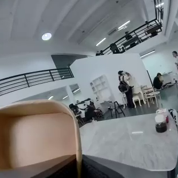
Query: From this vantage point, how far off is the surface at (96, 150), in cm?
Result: The depth is 54.7cm.
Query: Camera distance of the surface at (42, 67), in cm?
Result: It's roughly 484.6cm from the lens.
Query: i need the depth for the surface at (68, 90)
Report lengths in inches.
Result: The surface at (68, 90) sits about 208.2in away.
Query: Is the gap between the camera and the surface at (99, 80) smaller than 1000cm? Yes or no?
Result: yes
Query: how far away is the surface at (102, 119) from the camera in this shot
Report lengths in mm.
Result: 3491mm.
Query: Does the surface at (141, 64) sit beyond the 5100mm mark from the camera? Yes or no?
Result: no
